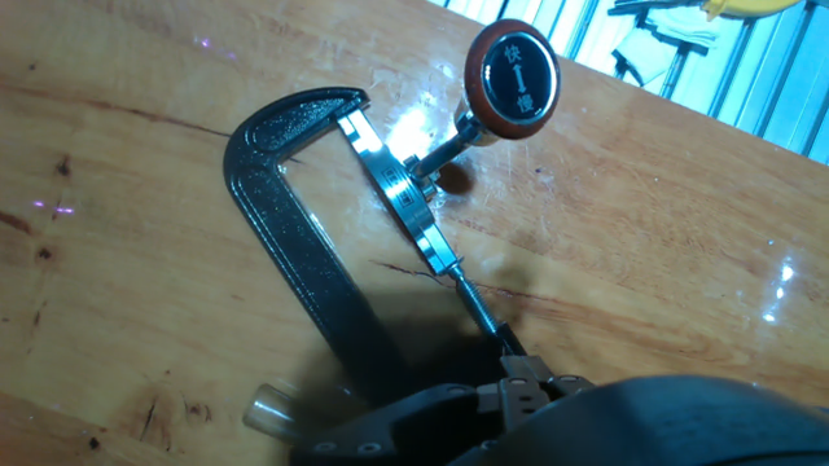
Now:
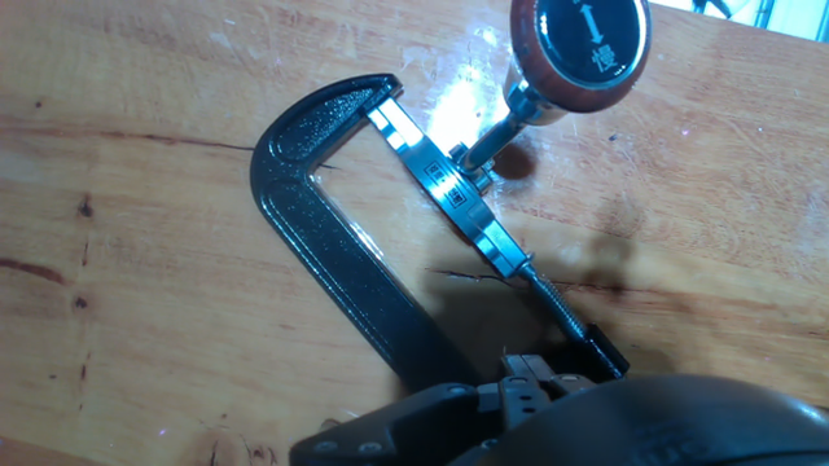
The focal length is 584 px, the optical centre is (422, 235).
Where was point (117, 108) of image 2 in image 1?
[107, 81]
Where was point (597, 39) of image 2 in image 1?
[522, 89]
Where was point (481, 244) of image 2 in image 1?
[420, 242]
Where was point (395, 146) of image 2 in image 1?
[358, 151]
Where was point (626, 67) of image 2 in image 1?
[540, 111]
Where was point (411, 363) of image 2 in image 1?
[346, 340]
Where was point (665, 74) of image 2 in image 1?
[586, 124]
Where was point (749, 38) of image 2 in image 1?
[655, 105]
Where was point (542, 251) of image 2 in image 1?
[470, 257]
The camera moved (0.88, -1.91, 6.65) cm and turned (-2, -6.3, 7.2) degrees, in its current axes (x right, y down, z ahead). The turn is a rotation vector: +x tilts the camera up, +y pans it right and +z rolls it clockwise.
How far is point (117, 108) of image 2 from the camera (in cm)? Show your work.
Match in image 1: (107, 81)
Lens distortion: small
With the camera's turn undone = (107, 81) rotated by (2, 6.3, -7.2) degrees = (166, 103)
Shift in x = 166 - 117 = 49 px
Pixels from centre = 166 - 422 = -256 px
Depth = (focal length * move right - pixels from centre * move ahead) / shift = (584 * 0.88 - (-256) * 6.65) / 49 = (513.92 - (-1702.4)) / 49 = 2216.32 / 49 = 45.2 cm
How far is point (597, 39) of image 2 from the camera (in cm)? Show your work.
Match in image 1: (522, 89)
Lens distortion: small
With the camera's turn undone = (522, 89) rotated by (2, 6.3, -7.2) degrees = (570, 47)
Shift in x = 570 - 597 = -27 px
Pixels from centre = 570 - 422 = 148 px
Depth = (focal length * move right - pixels from centre * move ahead) / shift = (584 * 0.88 - 148 * 6.65) / (-27) = (513.92 - 984.2) / (-27) = -470.28 / (-27) = 17.4 cm
